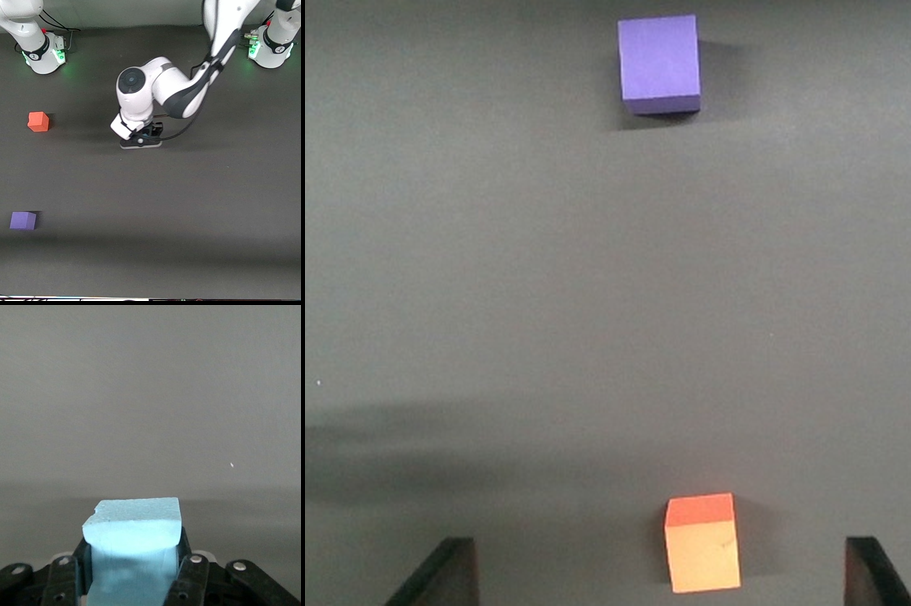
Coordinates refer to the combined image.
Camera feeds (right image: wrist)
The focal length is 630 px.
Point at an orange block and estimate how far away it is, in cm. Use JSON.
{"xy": [702, 541], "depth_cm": 54.4}
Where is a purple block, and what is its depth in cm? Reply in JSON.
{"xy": [658, 64], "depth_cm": 48.8}
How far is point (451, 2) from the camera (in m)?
0.536
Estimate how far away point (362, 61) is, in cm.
54.5
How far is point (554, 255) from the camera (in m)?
0.565
